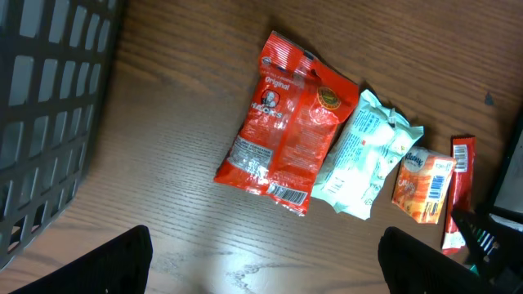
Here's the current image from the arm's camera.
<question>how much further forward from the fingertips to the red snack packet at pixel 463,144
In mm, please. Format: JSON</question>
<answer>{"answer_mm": 217}</answer>
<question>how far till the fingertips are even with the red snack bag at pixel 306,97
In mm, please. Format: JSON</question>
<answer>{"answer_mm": 182}</answer>
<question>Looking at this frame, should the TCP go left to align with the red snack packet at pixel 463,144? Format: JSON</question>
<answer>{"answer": false}</answer>
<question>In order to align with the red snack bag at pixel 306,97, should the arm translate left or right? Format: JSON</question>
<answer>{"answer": "right"}</answer>
